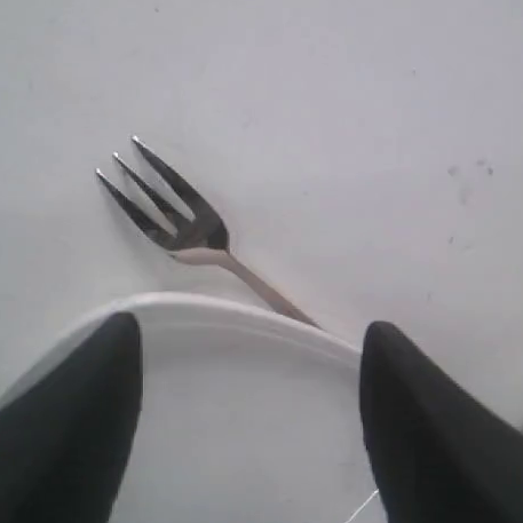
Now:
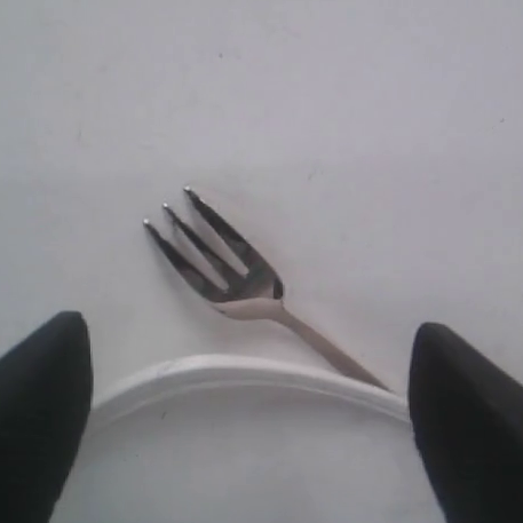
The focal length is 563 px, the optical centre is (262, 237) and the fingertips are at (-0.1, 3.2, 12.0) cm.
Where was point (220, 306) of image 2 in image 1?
[173, 253]
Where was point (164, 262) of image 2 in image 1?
[116, 209]
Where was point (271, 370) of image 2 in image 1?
[220, 311]
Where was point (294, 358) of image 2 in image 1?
[241, 299]
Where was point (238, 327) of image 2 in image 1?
[188, 270]
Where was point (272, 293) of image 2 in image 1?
[220, 241]
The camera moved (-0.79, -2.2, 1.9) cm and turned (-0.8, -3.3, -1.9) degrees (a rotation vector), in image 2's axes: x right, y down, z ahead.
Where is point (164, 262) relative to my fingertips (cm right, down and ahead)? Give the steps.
In image 1: (116, 209)
Lens distortion: small
With the camera's turn undone = (116, 209) rotated by (0.8, 3.3, 1.9) degrees = (151, 197)
Shift in y = 197 − 262 = -65 px
Pixels from centre = 197 − 237 = -40 px
Depth = (focal length × move down − pixels from centre × move ahead) ÷ shift = (563 × (-2.2) − (-40) × 1.9) ÷ (-65) = (-1238.6 − (-76)) ÷ (-65) = -1162.6 ÷ (-65) = 17.9 cm
Right of the camera = (x − centre x) × depth ÷ focal length = (164 − 262) × 17.9 ÷ 563 = -3.1 cm
Down from the camera = (y − centre y) × depth ÷ focal length = (262 − 237) × 17.9 ÷ 563 = 0.8 cm
Offset = (right, down, depth) − fingertips = (-3.1, 0.8, 17.9) − (-0.1, 3.2, 12.0) = (-3.0, -2.4, 5.9) cm
Between the fingers? no
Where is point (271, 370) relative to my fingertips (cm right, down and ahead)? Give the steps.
In image 1: (220, 311)
Lens distortion: small
With the camera's turn undone = (220, 311) rotated by (0.8, 3.3, 1.9) degrees = (250, 302)
Shift in y = 302 − 370 = -68 px
Pixels from centre = 302 − 237 = 65 px
Depth = (focal length × move down − pixels from centre × move ahead) ÷ shift = (563 × (-2.2) − 65 × 1.9) ÷ (-68) = (-1238.6 − 123.5) ÷ (-68) = -1362.1 ÷ (-68) = 20.0 cm
Right of the camera = (x − centre x) × depth ÷ focal length = (271 − 262) × 20.0 ÷ 563 = 0.3 cm
Down from the camera = (y − centre y) × depth ÷ focal length = (370 − 237) × 20.0 ÷ 563 = 4.7 cm
Offset = (right, down, depth) − fingertips = (0.3, 4.7, 20.0) − (-0.1, 3.2, 12.0) = (0.4, 1.5, 8.0) cm
Between the fingers? no
